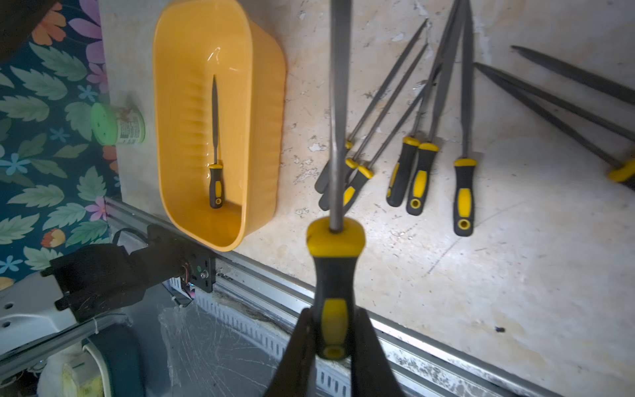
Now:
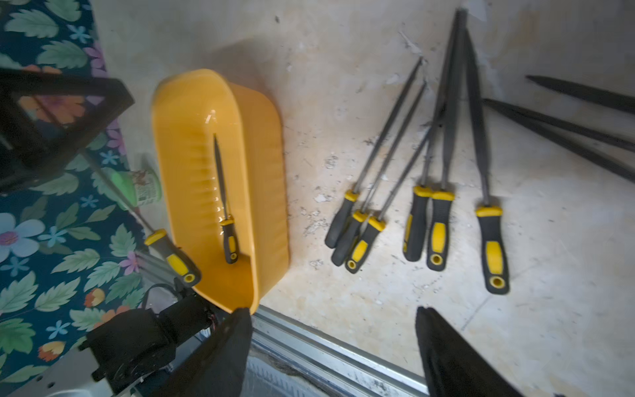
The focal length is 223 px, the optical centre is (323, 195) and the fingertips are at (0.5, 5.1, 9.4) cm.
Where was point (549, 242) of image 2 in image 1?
[510, 193]
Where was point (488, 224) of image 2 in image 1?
[463, 173]
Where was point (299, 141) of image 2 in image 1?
[302, 90]
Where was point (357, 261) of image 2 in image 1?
[343, 206]
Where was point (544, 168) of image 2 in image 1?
[514, 128]
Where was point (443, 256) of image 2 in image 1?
[421, 201]
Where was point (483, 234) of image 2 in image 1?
[457, 183]
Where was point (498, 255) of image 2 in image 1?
[468, 200]
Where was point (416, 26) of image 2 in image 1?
out of view
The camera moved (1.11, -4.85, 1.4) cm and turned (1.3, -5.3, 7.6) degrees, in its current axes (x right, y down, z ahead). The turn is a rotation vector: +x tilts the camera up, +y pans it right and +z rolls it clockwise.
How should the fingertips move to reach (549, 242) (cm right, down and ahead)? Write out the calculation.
In image 1: (510, 193)
Lens distortion: small
With the camera's turn undone = (510, 193) rotated by (-1.3, 5.3, -7.6) degrees = (546, 170)
Parallax in y = 170 - 242 = -72 px
Pixels from centre = 170 - 195 = -25 px
Depth = (focal length * move down - pixels from centre * move ahead) / parallax = (223 * (-4.85) - (-25) * 1.4) / (-72) = (-1081.55 - (-35)) / (-72) = -1046.55 / (-72) = 14.5 cm
Right of the camera ≈ 14.8 cm
Down from the camera ≈ 2.8 cm
Offset = (right, down, depth) - fingertips = (14.8, 2.8, 14.5) - (0.5, 5.1, 9.4) = (14.3, -2.3, 5.1) cm
Would closing now pinch that exact spot? no
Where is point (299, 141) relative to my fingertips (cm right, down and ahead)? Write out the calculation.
In image 1: (302, 90)
Lens distortion: small, but non-square pixels can throw off triangulation
Depth ≈ 24.1 cm
Right of the camera ≈ -2.6 cm
Down from the camera ≈ -5.4 cm
Offset = (right, down, depth) - fingertips = (-2.6, -5.4, 24.1) - (0.5, 5.1, 9.4) = (-3.1, -10.5, 14.7) cm
Would closing now pinch that exact spot? no
